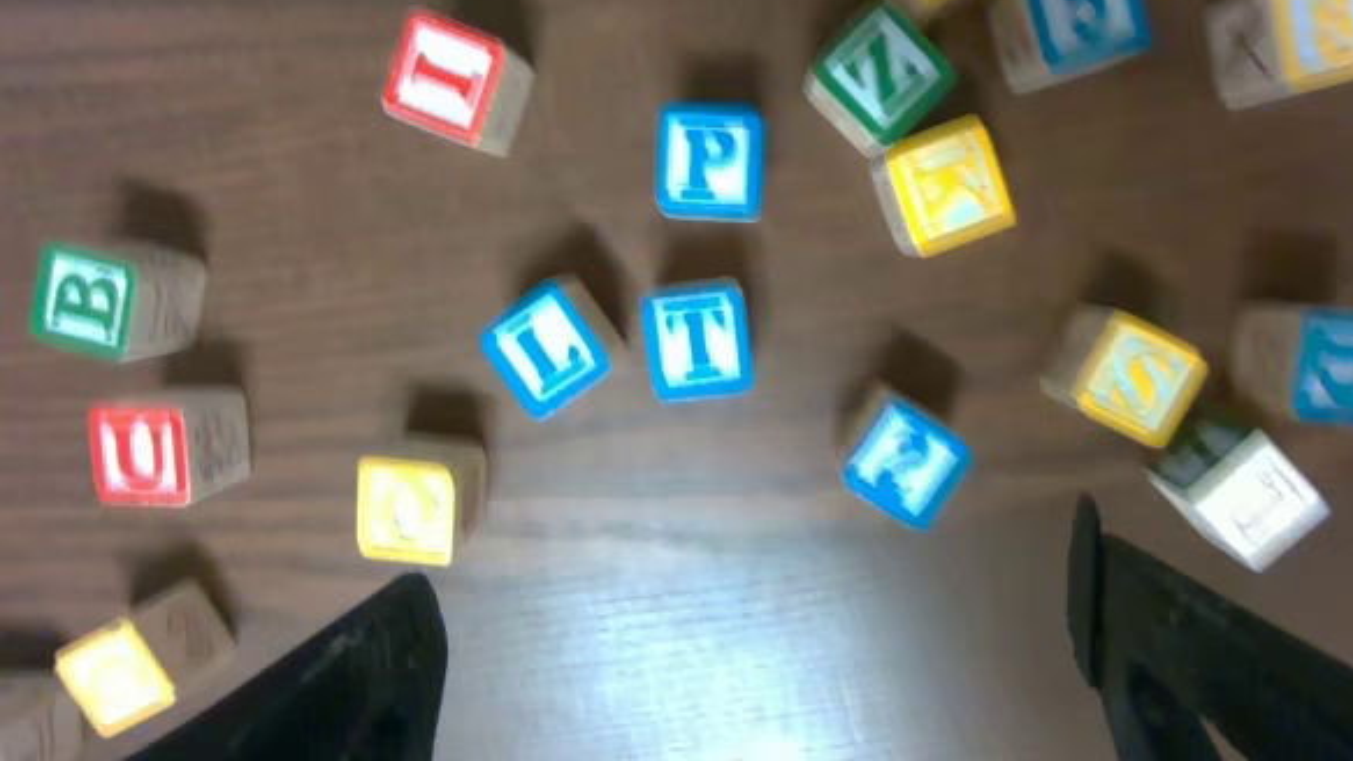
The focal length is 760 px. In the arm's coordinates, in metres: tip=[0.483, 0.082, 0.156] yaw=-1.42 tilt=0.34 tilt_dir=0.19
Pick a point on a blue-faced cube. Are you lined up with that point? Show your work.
Blue-faced cube: pixel (699, 339)
Where the gripper would land: (745, 400)
Gap right in the image ≈ -0.014 m
Gap up in the image ≈ 0.023 m
Image right, in the arm's axes = (cos(yaw), sin(yaw)) = (cos(-1.42), sin(-1.42)) = (0.150, -0.989)
Image up, in the arm's axes = (-sin(yaw), cos(yaw)) = (0.989, 0.150)
Move = gap right × image right + gap up × image up = -0.014 × (0.150, -0.989) + 0.023 × (0.989, 0.150) = (0.021, 0.017) m
Goal = tip + move = (0.483, 0.082) + (0.021, 0.017) = (0.504, 0.099) m
Length of the move = √(0.021² + 0.017²) = 0.027 m
Lined up (within 0.02 m)? 0.027 ≥ 0.02, so no
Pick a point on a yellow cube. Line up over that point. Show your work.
Yellow cube: pixel (110, 671)
Where the gripper would land: (745, 400)
Gap right in the image ≈ -0.205 m
Gap up in the image ≈ -0.086 m
Image right, in the arm's axes = (cos(yaw), sin(yaw)) = (cos(-1.42), sin(-1.42)) = (0.150, -0.989)
Image up, in the arm's axes = (-sin(yaw), cos(yaw)) = (0.989, 0.150)
Move = gap right × image right + gap up × image up = -0.205 × (0.150, -0.989) + (-0.086) × (0.989, 0.150) = (-0.116, 0.190) m
Goal = tip + move = (0.483, 0.082) + (-0.116, 0.190) = (0.367, 0.272) m
Length of the move = √((-0.116)² + 0.190²) = 0.223 m
Lined up already (within 0.02 m)? 0.223 ≥ 0.02, so no
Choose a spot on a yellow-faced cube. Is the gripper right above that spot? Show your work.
Yellow-faced cube: pixel (1126, 370)
Where the gripper would land: (745, 400)
Gap right in the image ≈ 0.114 m
Gap up in the image ≈ 0.015 m
Image right, in the arm's axes = (cos(yaw), sin(yaw)) = (cos(-1.42), sin(-1.42)) = (0.150, -0.989)
Image up, in the arm's axes = (-sin(yaw), cos(yaw)) = (0.989, 0.150)
Move = gap right × image right + gap up × image up = 0.114 × (0.150, -0.989) + 0.015 × (0.989, 0.150) = (0.032, -0.110) m
Goal = tip + move = (0.483, 0.082) + (0.032, -0.110) = (0.515, -0.028) m
Length of the move = √(0.032² + (-0.110)²) = 0.115 m
Lined up (within 0.02 m)? 0.115 ≥ 0.02, so no
